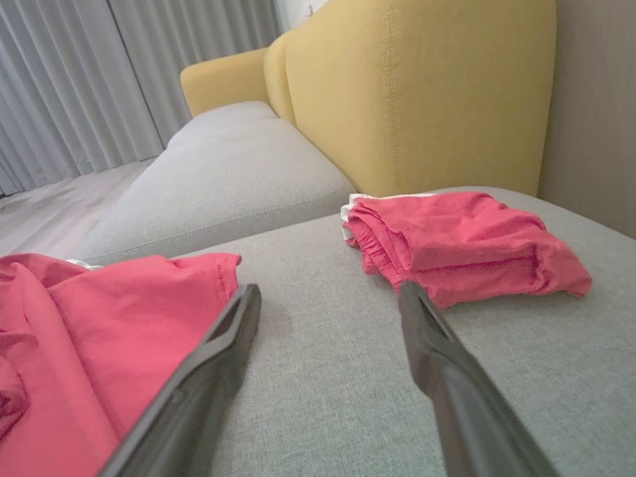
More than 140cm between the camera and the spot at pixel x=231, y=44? Yes.
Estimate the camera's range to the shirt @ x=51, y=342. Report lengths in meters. 0.252m.
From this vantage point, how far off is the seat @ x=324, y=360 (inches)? 8.7in.
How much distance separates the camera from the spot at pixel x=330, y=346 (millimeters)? 230mm.
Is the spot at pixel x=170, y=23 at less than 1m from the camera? No.
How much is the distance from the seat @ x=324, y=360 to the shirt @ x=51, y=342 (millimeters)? 208mm.
